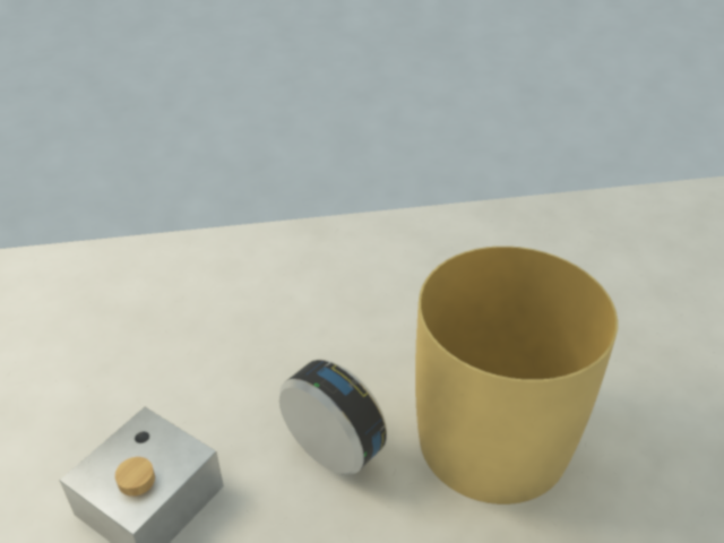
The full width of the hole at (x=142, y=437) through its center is 0.011 meters.
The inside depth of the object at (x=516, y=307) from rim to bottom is 0.139 meters.
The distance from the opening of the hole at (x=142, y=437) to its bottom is 0.008 meters.
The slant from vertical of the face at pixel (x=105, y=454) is 90°.
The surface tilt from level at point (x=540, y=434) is 89°.
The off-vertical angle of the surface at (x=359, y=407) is 50°.
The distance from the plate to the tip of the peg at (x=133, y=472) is 0.009 meters.
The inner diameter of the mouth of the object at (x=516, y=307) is 0.129 meters.
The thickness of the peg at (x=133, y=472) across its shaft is 0.026 meters.
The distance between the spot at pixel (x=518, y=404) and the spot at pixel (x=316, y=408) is 0.147 meters.
